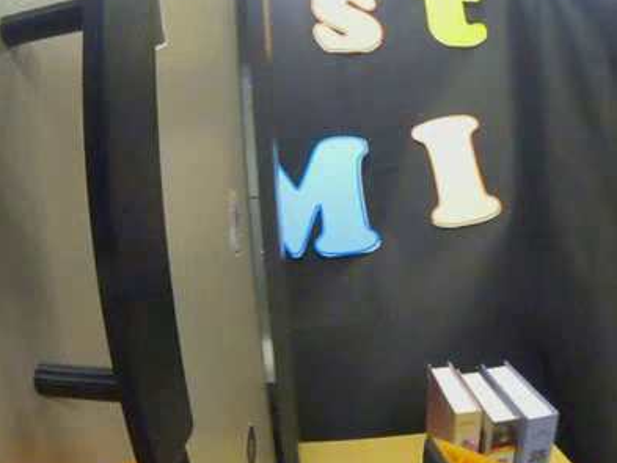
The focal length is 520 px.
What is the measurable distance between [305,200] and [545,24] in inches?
32.47

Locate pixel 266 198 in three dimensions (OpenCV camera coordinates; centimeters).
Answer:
(-3.6, -3.2, 42.6)

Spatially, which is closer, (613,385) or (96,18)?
(96,18)

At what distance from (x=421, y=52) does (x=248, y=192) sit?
3.143ft

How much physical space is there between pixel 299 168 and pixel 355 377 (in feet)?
1.71

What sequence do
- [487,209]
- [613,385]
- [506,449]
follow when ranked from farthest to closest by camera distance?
[487,209]
[613,385]
[506,449]

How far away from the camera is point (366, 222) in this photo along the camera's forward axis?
1066mm

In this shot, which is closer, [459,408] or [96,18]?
[96,18]

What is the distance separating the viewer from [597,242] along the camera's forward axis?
919mm

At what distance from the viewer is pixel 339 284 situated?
1025 millimetres

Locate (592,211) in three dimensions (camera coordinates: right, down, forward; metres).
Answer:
(0.604, -0.047, 0.941)

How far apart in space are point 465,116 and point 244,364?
0.98m

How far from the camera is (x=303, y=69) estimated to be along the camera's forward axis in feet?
3.81

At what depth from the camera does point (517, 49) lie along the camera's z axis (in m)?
1.17

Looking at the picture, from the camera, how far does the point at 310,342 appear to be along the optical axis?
38.99 inches

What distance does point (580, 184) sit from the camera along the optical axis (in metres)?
0.98

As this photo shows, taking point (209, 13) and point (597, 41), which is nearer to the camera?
point (209, 13)

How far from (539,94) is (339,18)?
0.56 m

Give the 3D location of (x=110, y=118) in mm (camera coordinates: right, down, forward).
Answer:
(-42, -27, 97)

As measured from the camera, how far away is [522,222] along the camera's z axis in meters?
1.06

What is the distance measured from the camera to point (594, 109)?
3.128ft

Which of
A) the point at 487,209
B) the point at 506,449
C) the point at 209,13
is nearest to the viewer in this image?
the point at 209,13

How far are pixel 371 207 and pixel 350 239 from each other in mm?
92
